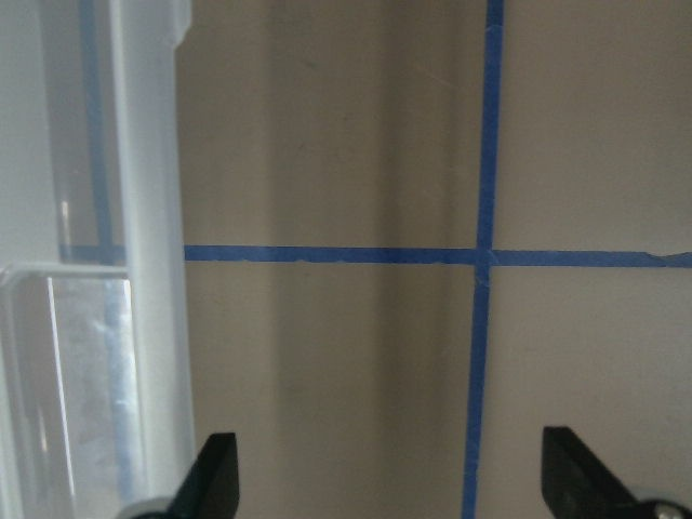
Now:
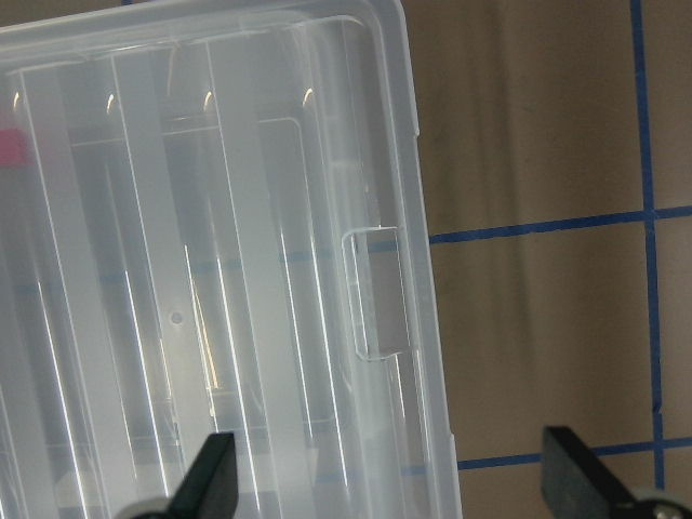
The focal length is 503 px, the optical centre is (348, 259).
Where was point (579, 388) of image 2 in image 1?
[356, 493]
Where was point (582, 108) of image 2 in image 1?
[395, 74]
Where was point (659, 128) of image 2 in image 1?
[513, 122]
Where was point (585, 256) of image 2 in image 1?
[381, 306]
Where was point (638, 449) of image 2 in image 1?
out of view
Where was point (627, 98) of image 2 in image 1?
[469, 68]
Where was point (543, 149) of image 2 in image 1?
[329, 133]
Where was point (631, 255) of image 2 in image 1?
[451, 313]
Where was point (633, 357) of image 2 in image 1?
[438, 459]
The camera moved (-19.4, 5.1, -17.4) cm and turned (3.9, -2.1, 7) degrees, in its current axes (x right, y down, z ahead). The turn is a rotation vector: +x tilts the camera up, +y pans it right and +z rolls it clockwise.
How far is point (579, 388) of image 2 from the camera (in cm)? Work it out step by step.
Same point in image 1: (356, 493)
Lens distortion: small
Corrected for the turn = (356, 493) rotated by (-3.9, 2.1, -7) degrees = (407, 533)
Parallax in x = 407 - 579 = -172 px
Pixels from centre = 407 - 348 = 59 px
Depth = (focal length · move right - pixels from centre · move ahead) / parallax = (503 · (-19.4) - 59 · (-17.4)) / (-172) = (-9758.2 - (-1026.6)) / (-172) = -8731.6 / (-172) = 50.8 cm
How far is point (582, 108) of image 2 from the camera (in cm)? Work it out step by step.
Same point in image 1: (395, 74)
Lens distortion: small
Corrected for the turn = (395, 74) rotated by (-3.9, 2.1, -7) degrees = (392, 106)
Parallax in x = 392 - 582 = -190 px
Pixels from centre = 392 - 348 = 44 px
Depth = (focal length · move right - pixels from centre · move ahead) / parallax = (503 · (-19.4) - 44 · (-17.4)) / (-190) = (-9758.2 - (-765.6)) / (-190) = -8992.6 / (-190) = 47.3 cm
